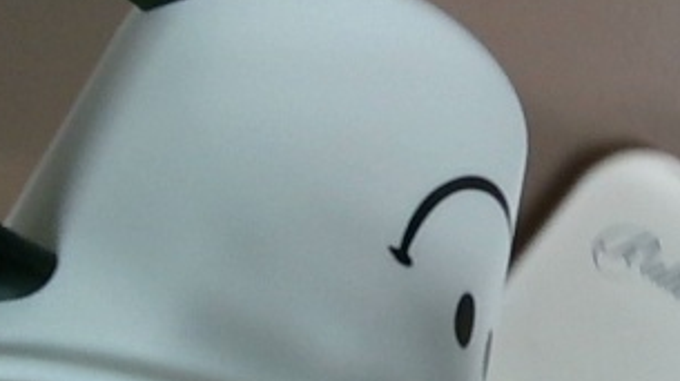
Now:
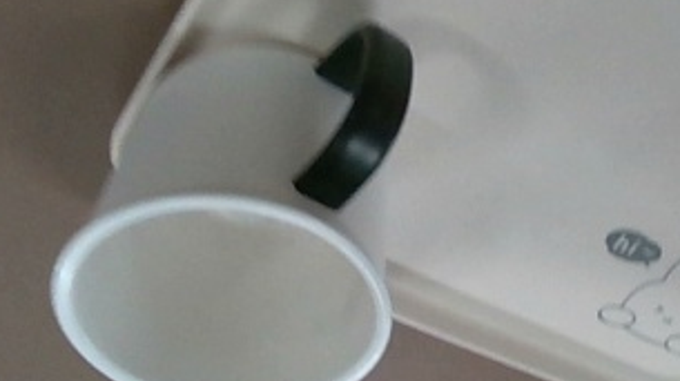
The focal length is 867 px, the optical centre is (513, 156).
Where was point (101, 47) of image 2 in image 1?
hidden
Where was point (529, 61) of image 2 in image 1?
out of view
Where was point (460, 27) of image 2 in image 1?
[625, 359]
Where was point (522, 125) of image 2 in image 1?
out of view
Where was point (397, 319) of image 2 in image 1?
out of view
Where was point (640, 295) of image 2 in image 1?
out of view
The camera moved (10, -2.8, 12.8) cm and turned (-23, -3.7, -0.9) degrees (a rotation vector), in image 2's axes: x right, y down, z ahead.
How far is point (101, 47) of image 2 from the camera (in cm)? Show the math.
Match in image 1: hidden, so can't triangulate
Depth ≈ 29.3 cm
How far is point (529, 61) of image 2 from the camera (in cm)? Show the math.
Match in image 1: out of view, so can't triangulate
Depth ≈ 30.6 cm
